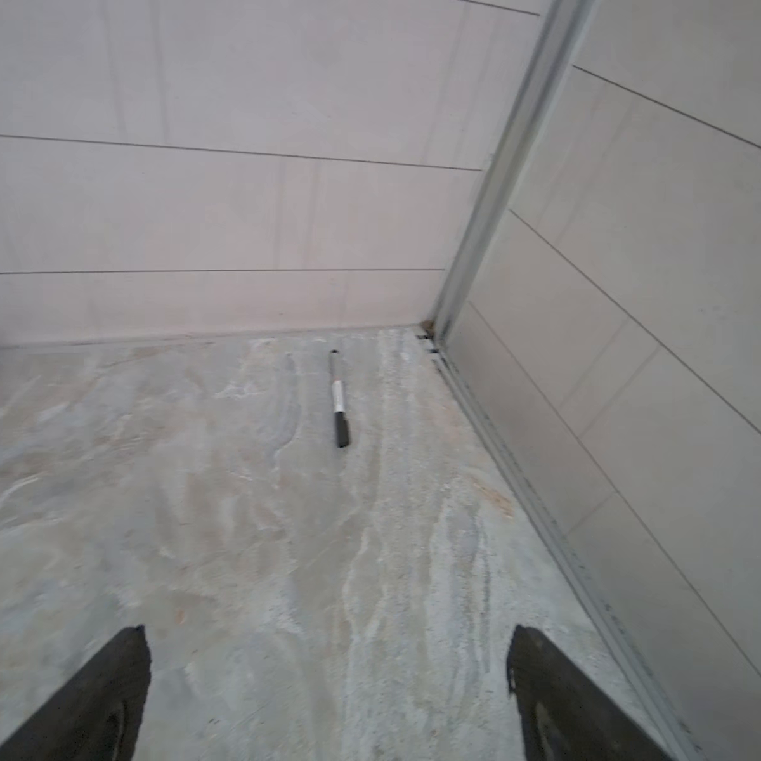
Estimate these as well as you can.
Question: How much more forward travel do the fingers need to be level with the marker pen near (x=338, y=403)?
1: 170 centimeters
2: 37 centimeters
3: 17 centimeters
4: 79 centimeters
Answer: 2

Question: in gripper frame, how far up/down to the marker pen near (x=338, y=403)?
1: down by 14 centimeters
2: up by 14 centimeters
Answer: 1

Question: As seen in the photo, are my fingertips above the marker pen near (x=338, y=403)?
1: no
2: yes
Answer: 1

